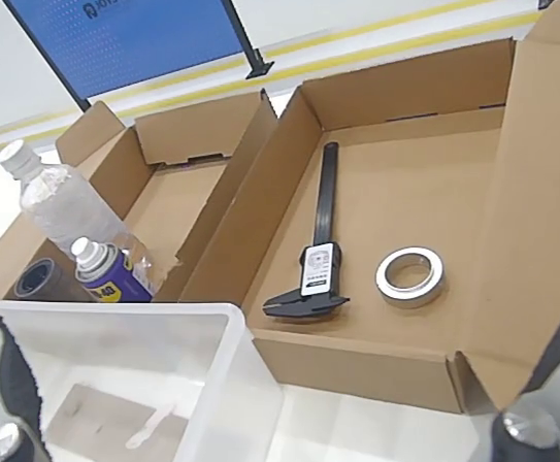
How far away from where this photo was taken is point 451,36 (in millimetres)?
2266

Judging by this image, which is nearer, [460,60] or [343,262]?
[343,262]

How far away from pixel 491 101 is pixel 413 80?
7.6 centimetres

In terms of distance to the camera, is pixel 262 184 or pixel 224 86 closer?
pixel 262 184

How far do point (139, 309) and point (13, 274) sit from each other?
0.285 metres

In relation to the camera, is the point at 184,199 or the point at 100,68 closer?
the point at 184,199

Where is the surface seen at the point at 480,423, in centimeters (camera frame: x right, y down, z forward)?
(12.2, 11.6, 29.0)

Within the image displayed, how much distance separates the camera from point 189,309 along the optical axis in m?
0.324

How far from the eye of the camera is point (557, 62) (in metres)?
0.409

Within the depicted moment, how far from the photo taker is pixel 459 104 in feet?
1.636

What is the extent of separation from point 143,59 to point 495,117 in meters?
3.098

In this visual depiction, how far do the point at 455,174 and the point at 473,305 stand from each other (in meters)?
0.201

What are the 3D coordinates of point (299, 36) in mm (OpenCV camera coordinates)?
(103, -1032, 2760)

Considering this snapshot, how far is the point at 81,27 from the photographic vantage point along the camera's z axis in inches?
125.14

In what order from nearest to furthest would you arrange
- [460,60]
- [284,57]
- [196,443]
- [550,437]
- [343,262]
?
[550,437]
[196,443]
[343,262]
[460,60]
[284,57]

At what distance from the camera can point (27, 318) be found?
430 millimetres

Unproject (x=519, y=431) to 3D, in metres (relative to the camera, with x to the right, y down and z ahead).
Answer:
(0.039, 0.032, 0.078)

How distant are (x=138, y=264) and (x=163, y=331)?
185 mm

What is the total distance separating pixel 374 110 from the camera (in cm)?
54.1

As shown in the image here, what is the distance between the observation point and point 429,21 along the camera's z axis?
2422 mm

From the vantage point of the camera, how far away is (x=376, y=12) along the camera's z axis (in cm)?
253.1

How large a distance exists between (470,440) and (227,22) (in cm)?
286.6

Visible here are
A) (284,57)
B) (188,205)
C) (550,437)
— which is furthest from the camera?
(284,57)
